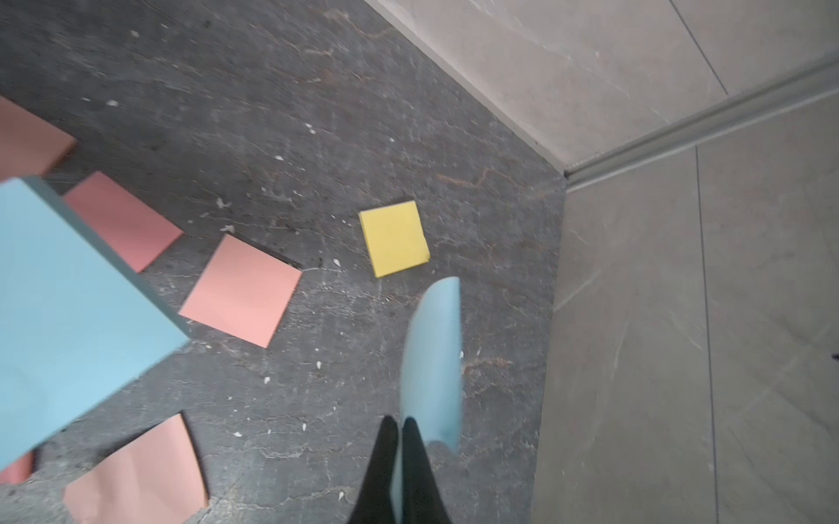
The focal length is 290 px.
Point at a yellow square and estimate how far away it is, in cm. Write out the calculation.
Position in the image: (391, 226)
Endpoints: (367, 245), (422, 230)
Size in the image = √((422 − 367)² + (245 − 230)²) = 57 px
Physical size ≈ 7.6 cm
Distance from the camera = focal length × physical size / size in the image = 290 × 7.6 / 57 = 38.7 cm
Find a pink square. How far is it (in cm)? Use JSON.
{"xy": [240, 295], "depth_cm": 27.7}
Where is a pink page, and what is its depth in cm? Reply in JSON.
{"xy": [144, 486], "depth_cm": 23.2}
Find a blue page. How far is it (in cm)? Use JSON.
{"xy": [88, 328], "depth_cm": 11.2}
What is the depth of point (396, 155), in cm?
40.1
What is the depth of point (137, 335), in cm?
12.0
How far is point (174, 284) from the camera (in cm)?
26.1
